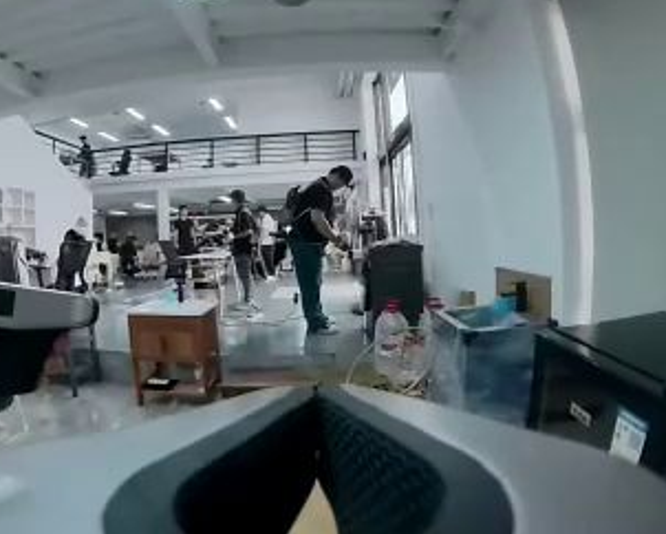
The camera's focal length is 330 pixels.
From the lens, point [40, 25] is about 5 feet away.
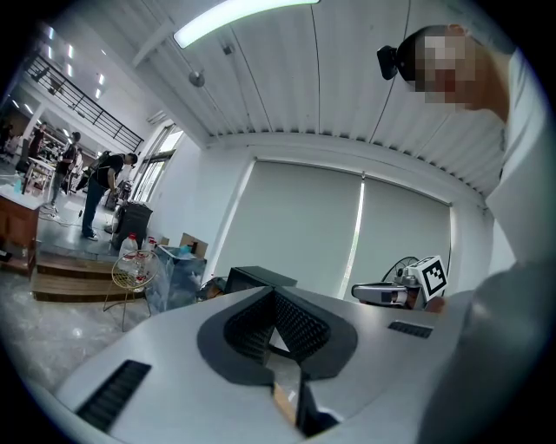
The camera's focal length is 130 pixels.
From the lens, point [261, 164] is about 7 feet away.
